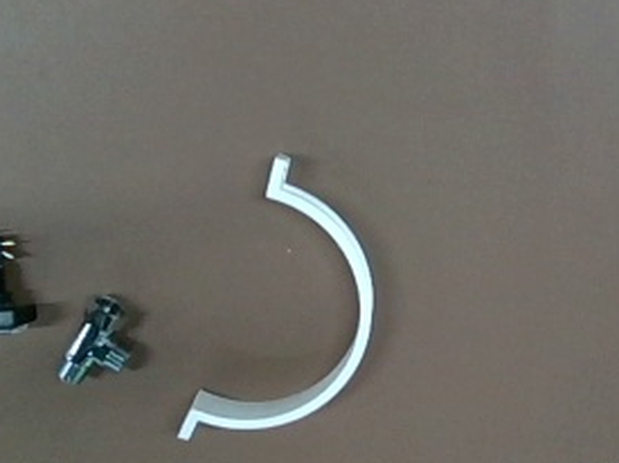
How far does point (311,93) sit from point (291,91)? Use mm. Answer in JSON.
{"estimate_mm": 13}

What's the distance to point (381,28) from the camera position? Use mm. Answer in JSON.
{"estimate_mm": 531}

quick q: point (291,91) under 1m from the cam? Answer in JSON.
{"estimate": true}

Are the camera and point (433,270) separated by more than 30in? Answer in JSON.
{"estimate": false}

